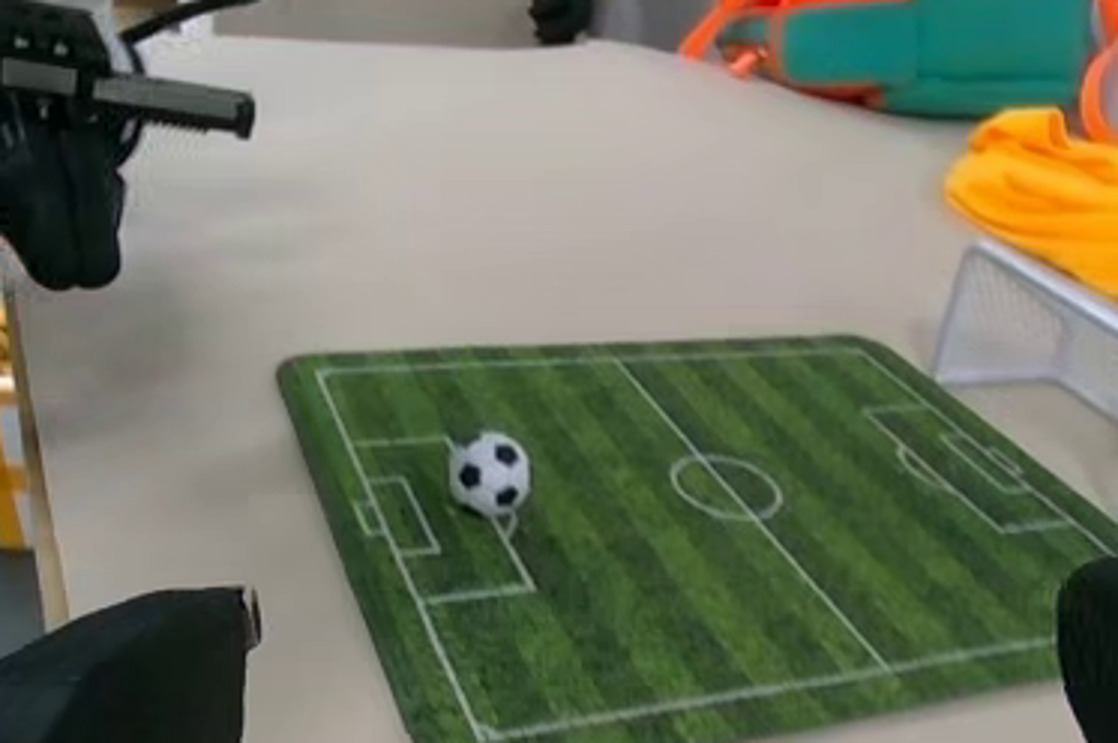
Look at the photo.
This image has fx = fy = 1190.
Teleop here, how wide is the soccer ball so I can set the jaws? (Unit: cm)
Something like 2.2 cm.
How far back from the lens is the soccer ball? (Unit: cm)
It's 32.6 cm away.
